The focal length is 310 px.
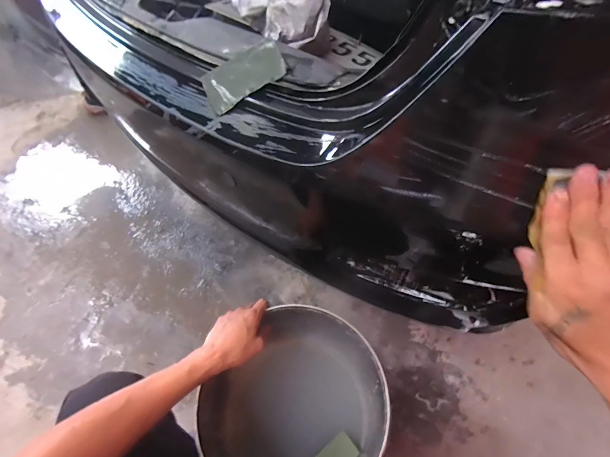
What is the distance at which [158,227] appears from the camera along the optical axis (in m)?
1.118

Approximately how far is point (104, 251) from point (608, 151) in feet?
4.149

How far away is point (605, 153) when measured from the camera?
0.255m

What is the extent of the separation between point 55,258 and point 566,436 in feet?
5.138

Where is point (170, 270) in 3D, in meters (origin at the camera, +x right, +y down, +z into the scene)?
(-0.445, 0.140, 1.017)

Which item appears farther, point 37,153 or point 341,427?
point 37,153

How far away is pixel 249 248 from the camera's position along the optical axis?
1.077 m

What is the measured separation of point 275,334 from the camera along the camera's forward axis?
681mm

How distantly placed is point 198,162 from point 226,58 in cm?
51.7

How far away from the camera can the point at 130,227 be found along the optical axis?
1.123 m

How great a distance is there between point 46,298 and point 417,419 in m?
1.138

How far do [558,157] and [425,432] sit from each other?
75.4cm

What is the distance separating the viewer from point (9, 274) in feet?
3.319

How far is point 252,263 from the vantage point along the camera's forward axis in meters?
1.036

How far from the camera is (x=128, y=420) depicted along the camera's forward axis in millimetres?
368

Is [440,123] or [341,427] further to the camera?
[341,427]

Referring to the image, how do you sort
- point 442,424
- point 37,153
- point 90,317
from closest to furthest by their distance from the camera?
point 442,424
point 90,317
point 37,153

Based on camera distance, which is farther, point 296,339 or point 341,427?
point 296,339

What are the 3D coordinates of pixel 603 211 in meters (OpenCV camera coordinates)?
(0.255, -0.015, 0.261)

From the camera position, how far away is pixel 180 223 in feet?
3.739

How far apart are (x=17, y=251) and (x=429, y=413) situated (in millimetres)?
1437

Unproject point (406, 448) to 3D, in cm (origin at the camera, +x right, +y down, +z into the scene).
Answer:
(24.4, 53.3, 74.4)

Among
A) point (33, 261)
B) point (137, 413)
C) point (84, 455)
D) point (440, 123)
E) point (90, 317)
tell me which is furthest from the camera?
point (33, 261)
